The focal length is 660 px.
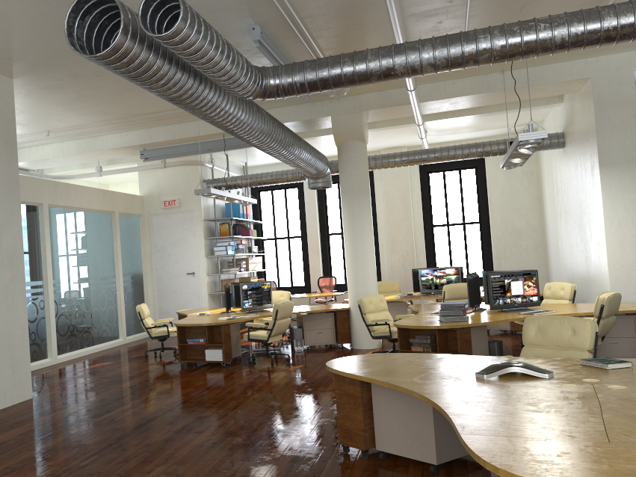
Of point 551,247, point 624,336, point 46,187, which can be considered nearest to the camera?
point 624,336

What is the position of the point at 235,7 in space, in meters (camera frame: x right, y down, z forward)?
(-0.89, -2.51, 7.24)

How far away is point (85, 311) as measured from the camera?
1303 cm

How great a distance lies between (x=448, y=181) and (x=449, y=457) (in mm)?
21446

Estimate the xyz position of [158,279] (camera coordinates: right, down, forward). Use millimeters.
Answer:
(-3890, 1009, 16052)

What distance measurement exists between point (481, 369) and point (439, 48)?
121 inches

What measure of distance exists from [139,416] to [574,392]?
4565mm

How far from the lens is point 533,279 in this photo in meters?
10.2

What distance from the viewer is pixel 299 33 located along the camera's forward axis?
8.26 meters

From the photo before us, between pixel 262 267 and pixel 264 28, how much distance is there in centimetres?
1207

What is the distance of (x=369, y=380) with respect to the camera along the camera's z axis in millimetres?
5195

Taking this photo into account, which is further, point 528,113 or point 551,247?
point 551,247

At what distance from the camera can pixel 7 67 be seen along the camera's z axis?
8075mm

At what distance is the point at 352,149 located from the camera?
12.3 meters

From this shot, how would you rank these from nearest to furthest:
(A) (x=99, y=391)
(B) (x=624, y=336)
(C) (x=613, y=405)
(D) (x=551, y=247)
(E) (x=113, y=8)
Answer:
(C) (x=613, y=405), (E) (x=113, y=8), (A) (x=99, y=391), (B) (x=624, y=336), (D) (x=551, y=247)

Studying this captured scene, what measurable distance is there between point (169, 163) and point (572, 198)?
26.9 ft

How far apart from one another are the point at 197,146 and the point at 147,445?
7.96m

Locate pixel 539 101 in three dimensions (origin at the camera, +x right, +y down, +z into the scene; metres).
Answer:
(4.11, -2.63, 14.09)

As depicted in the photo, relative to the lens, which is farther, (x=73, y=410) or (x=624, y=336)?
(x=624, y=336)

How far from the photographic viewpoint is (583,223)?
42.5 feet

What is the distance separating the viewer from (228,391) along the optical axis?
8610mm

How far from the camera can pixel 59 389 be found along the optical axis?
907cm

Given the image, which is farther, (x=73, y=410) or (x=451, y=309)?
(x=451, y=309)
